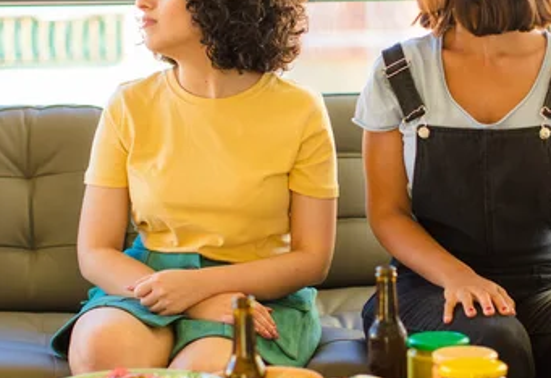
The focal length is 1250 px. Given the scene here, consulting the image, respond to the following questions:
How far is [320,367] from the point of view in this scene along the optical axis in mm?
2209

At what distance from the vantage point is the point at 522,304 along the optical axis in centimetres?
224

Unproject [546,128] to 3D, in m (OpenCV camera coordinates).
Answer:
(0.50, -0.11, 2.29)

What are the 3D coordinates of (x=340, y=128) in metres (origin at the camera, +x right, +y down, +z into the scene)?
(0.15, -0.14, 2.93)

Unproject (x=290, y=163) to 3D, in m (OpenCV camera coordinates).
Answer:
(0.03, -0.05, 2.36)

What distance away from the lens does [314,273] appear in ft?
7.65

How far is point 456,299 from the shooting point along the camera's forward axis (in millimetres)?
2088

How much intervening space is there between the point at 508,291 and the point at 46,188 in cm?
110

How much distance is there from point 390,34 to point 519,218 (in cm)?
124

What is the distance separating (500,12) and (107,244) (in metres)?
0.85

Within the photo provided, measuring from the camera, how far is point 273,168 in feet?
7.72

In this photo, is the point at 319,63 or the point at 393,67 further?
the point at 319,63

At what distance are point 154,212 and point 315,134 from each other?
341 millimetres

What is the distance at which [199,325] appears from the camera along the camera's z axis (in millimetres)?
2190

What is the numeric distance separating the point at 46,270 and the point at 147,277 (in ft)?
1.92

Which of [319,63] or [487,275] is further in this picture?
[319,63]

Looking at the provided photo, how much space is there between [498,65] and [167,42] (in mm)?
636

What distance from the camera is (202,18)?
238 centimetres

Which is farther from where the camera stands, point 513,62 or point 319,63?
point 319,63

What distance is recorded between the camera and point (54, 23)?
329 cm

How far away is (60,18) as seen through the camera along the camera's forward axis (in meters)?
3.29
